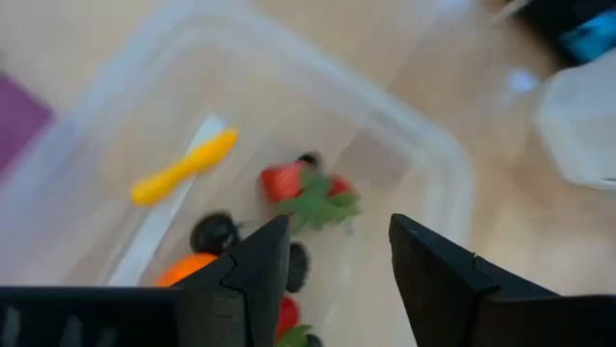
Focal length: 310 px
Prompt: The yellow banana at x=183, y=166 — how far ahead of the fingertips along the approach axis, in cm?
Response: 6.6 centimetres

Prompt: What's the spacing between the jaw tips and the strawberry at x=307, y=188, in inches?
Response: 2.9 inches

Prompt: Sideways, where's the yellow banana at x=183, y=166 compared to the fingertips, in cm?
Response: Left: 8.0 centimetres

